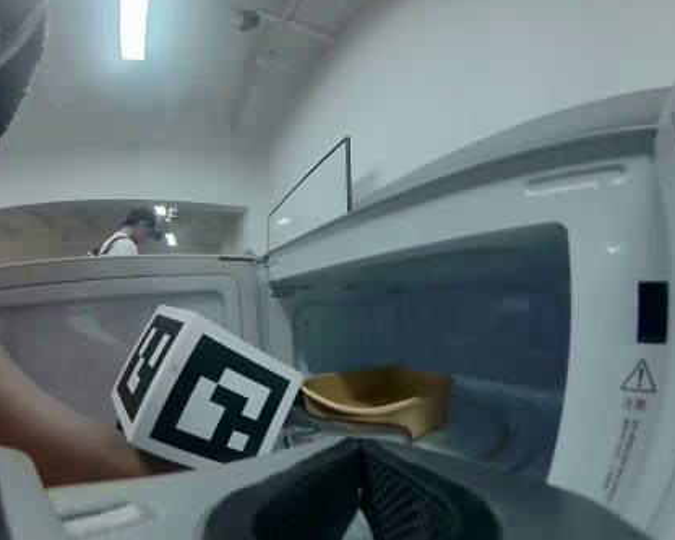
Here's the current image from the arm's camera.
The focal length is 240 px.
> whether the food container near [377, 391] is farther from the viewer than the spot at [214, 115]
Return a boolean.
false
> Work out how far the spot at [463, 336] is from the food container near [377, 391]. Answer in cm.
~16.4 centimeters
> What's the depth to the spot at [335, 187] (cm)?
~118.4 centimeters
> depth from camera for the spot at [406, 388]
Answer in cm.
~29.3 centimeters
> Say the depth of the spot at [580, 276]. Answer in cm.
~7.3 centimeters
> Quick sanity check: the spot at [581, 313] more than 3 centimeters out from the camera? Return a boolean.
true
